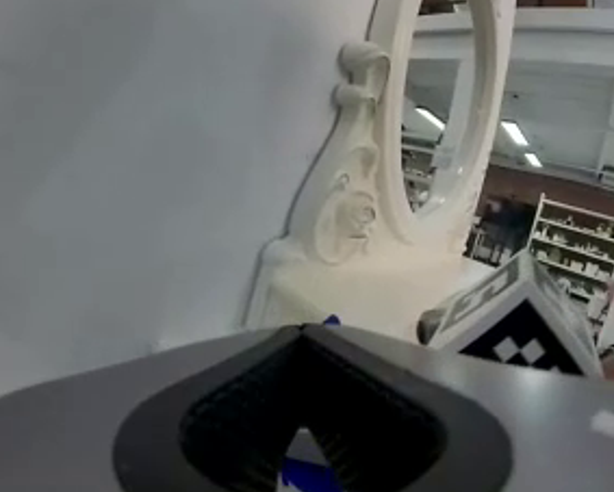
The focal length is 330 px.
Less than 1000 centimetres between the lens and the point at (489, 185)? yep
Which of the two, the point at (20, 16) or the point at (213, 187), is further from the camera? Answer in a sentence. Of the point at (20, 16) and the point at (213, 187), the more distant from the viewpoint is the point at (213, 187).
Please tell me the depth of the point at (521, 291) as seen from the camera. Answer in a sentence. The camera's distance to the point at (521, 291) comes out to 13.9 centimetres.
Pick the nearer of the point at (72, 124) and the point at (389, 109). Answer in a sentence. Of the point at (72, 124) and the point at (389, 109), the camera is closer to the point at (72, 124).
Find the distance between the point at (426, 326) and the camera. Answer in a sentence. In camera coordinates, the point at (426, 326) has a depth of 20.7 centimetres.
